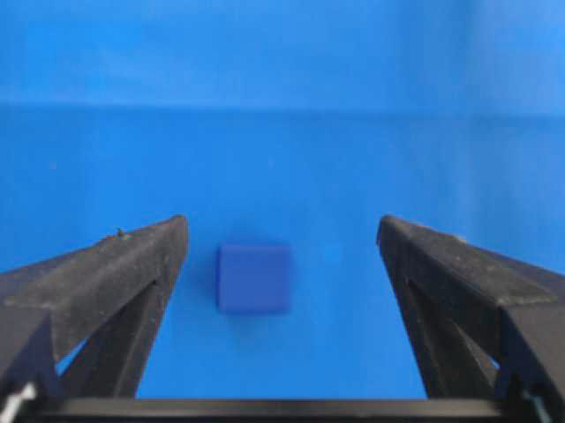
Query: Give a pixel on the tabletop, and its distance along the optical axis in centimetres.
Result: [353, 132], 34.3 centimetres
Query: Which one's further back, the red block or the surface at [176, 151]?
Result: The camera can't see the red block from here.
Query: Is it the blue block or the surface at [475, 311] that's closer to the camera?
Result: The surface at [475, 311].
